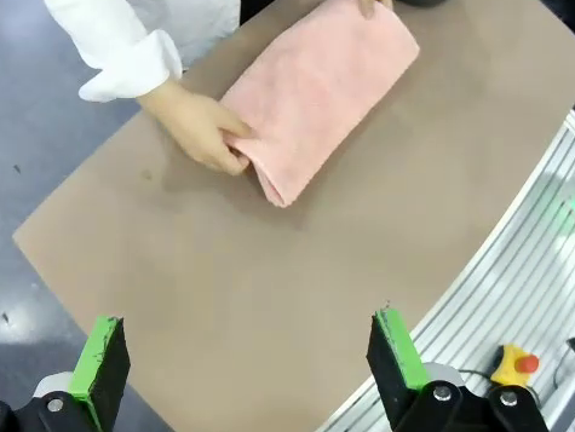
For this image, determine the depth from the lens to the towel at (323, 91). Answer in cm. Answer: I'd estimate 68.1 cm.
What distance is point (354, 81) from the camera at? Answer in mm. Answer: It's 700 mm away.
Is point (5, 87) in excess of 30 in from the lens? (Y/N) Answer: Y
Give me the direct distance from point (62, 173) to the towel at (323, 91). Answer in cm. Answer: About 132.3 cm.
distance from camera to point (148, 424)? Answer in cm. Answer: Point (148, 424) sits about 143.9 cm away.
